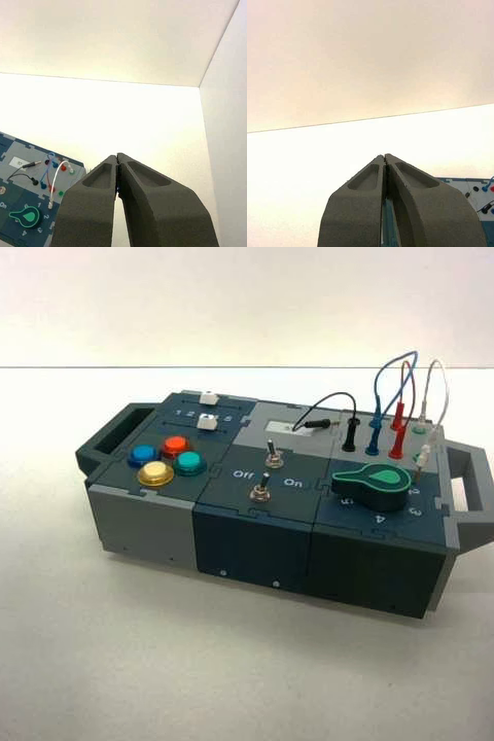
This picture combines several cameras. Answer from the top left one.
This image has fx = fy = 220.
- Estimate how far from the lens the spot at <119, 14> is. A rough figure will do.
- Estimated at 60 cm.
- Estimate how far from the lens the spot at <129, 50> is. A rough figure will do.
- Estimated at 69 cm.
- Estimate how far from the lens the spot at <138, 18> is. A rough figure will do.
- Estimated at 60 cm.
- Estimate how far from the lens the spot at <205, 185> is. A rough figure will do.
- Estimated at 61 cm.
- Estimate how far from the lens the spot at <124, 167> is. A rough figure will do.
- Estimated at 12 cm.
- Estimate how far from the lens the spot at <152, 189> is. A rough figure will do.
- Estimated at 9 cm.
